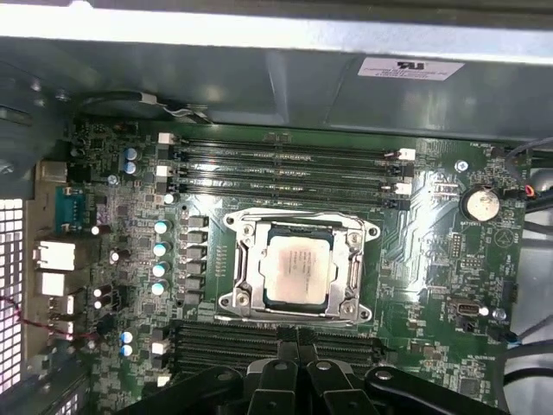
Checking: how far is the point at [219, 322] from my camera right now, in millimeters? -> The point at [219, 322] sits about 239 mm away.
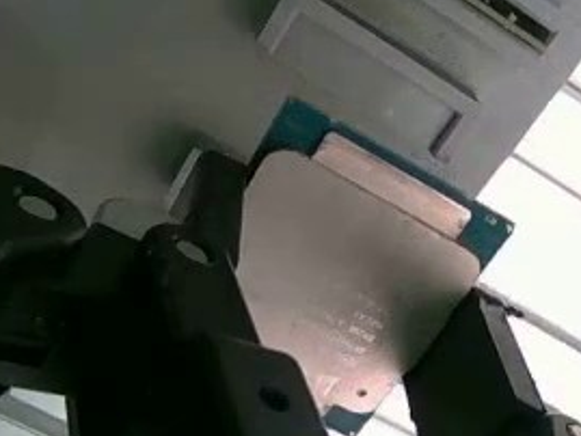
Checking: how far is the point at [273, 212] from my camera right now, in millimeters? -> The point at [273, 212] sits about 138 mm away.
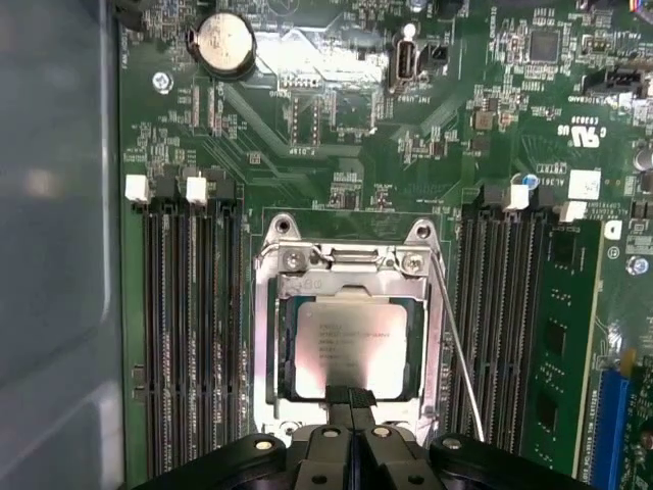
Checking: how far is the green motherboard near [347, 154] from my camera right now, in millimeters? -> The green motherboard near [347, 154] sits about 160 mm away.
